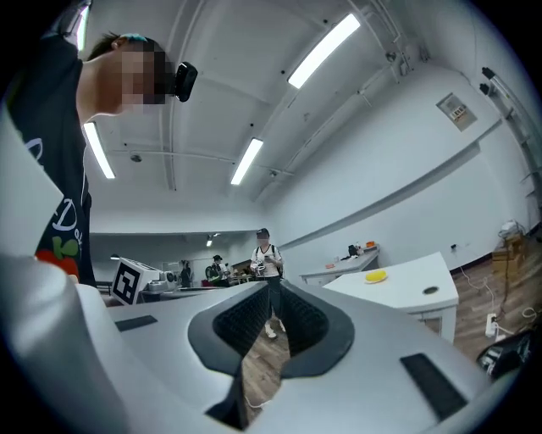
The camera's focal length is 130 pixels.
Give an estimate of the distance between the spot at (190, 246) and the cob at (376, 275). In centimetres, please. 641cm
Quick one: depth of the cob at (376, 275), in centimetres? 60cm
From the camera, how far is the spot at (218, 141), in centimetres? 227cm
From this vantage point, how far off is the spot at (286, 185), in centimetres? 351cm
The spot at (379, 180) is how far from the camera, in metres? 1.63m
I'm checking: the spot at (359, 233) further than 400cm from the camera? nope
